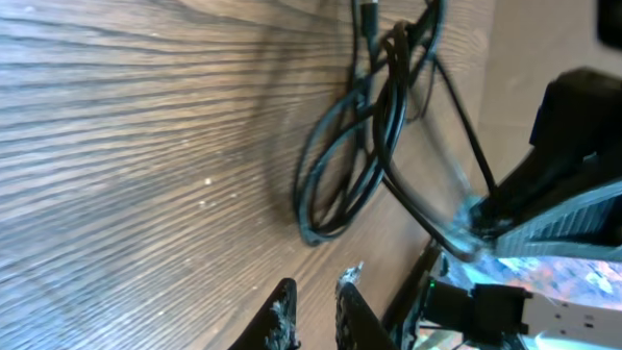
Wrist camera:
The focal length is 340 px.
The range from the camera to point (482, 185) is 36 in.
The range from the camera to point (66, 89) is 4 in.
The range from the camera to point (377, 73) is 12 in.
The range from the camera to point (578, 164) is 5 in.
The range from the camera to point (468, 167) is 34 in.
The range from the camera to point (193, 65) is 6 in.
